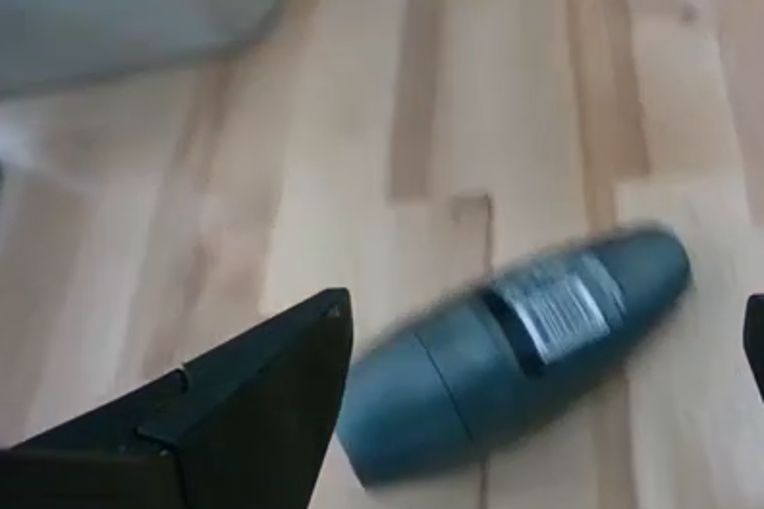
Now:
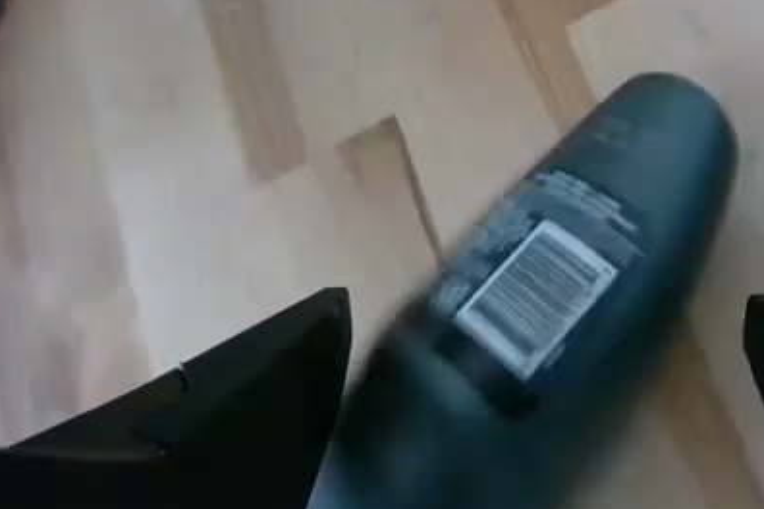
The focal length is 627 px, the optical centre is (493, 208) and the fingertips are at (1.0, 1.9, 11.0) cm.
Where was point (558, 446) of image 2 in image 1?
[542, 404]
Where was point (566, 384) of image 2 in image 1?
[555, 371]
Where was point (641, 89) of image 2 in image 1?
[645, 236]
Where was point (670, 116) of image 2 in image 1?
[657, 253]
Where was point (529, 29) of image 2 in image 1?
[594, 176]
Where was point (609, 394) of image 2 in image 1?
[578, 389]
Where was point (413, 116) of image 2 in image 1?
[503, 198]
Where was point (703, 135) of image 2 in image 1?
[673, 268]
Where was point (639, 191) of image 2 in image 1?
[628, 282]
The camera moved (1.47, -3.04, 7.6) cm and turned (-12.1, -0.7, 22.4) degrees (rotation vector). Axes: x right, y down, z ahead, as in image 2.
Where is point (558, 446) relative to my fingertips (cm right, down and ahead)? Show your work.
In image 1: (542, 404)
Lens distortion: small
Without the rotation = (542, 404) rotated by (12.1, 0.7, -22.4) degrees = (591, 236)
Parallax in y = 236 - 446 = -210 px
Pixels from centre = 236 - 208 = 28 px
Depth = (focal length * move down - pixels from centre * move ahead) / parallax = (627 * (-3.04) - 28 * 7.6) / (-210) = (-1906.08 - 212.8) / (-210) = -2118.88 / (-210) = 10.1 cm
Right of the camera = (x - centre x) * depth / focal length = (558 - 493) * 10.1 / 627 = 1.0 cm
Down from the camera = (y - centre y) * depth / focal length = (446 - 208) * 10.1 / 627 = 3.8 cm
From the fingertips = (right, down, depth) - fingertips = (1.0, 3.8, 10.1) - (1.0, 1.9, 11.0) = (0.0, 1.9, -0.9) cm
Between the fingers? maybe
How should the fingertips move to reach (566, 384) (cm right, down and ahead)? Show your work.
In image 1: (555, 371)
Lens distortion: small
Without the rotation = (555, 371) rotated by (12.1, 0.7, -22.4) degrees = (592, 202)
Parallax in y = 202 - 384 = -182 px
Pixels from centre = 202 - 208 = -6 px
Depth = (focal length * move down - pixels from centre * move ahead) / parallax = (627 * (-3.04) - (-6) * 7.6) / (-182) = (-1906.08 - (-45.6)) / (-182) = -1860.48 / (-182) = 10.2 cm
Right of the camera = (x - centre x) * depth / focal length = (566 - 493) * 10.2 / 627 = 1.2 cm
Down from the camera = (y - centre y) * depth / focal length = (384 - 208) * 10.2 / 627 = 2.9 cm
From the fingertips = (right, down, depth) - fingertips = (1.2, 2.9, 10.2) - (1.0, 1.9, 11.0) = (0.2, 1.0, -0.8) cm
Between the fingers? yes
